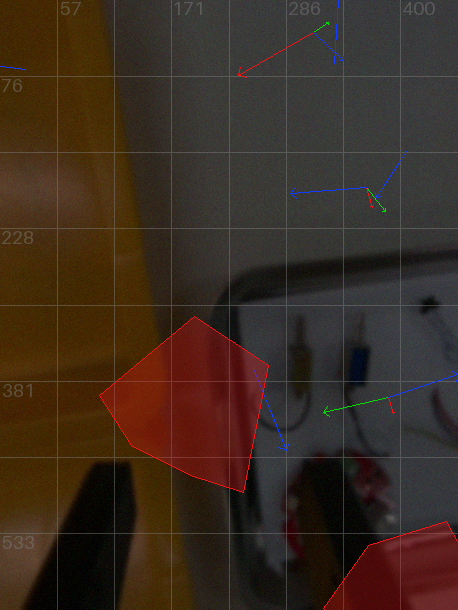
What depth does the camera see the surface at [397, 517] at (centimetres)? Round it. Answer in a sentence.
It's roughly 30 centimeters from the lens.

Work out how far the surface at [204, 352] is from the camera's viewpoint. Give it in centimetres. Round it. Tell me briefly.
26 centimeters, roughly.

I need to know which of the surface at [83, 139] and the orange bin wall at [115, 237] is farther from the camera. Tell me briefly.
Farther: the surface at [83, 139]

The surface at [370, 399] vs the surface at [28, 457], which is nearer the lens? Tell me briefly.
The surface at [28, 457], by the look of it.

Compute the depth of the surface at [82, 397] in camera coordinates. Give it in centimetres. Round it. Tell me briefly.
Depth: 21 centimeters.

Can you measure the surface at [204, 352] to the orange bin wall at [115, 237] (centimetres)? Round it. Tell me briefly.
11 centimeters or so.

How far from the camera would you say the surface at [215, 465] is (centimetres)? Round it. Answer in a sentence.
The surface at [215, 465] sits about 28 centimeters away.

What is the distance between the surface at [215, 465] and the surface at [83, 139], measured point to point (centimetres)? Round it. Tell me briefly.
24 centimeters

